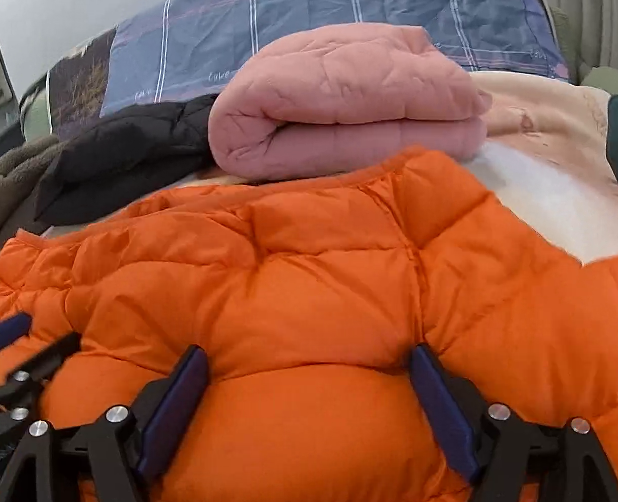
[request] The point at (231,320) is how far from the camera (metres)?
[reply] The camera is 0.102 metres from the point at (231,320).
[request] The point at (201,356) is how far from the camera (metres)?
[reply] The camera is 0.096 metres from the point at (201,356).
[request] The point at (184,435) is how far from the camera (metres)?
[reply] The camera is 0.074 metres from the point at (184,435).
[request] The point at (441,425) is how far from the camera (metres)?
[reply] The camera is 0.071 metres from the point at (441,425).
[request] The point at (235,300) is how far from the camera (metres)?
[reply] The camera is 0.105 metres from the point at (235,300).
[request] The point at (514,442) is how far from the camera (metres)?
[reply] The camera is 0.050 metres from the point at (514,442).
